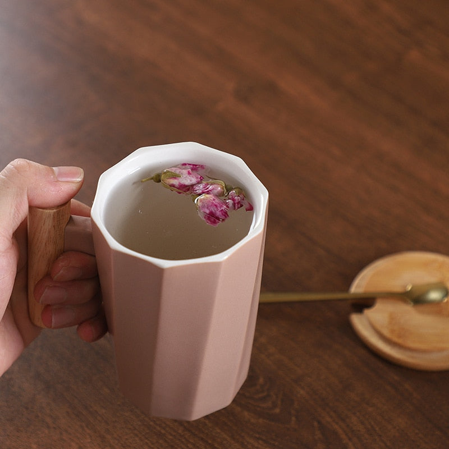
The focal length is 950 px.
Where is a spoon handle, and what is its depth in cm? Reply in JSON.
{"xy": [326, 296], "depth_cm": 61.1}
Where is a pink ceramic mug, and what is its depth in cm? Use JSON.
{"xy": [179, 297], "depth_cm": 44.9}
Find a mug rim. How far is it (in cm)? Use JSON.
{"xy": [168, 160], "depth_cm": 48.6}
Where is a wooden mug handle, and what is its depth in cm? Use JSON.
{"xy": [44, 249], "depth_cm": 49.9}
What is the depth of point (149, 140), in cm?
71.4
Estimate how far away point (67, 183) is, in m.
0.511
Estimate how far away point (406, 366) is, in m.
0.589
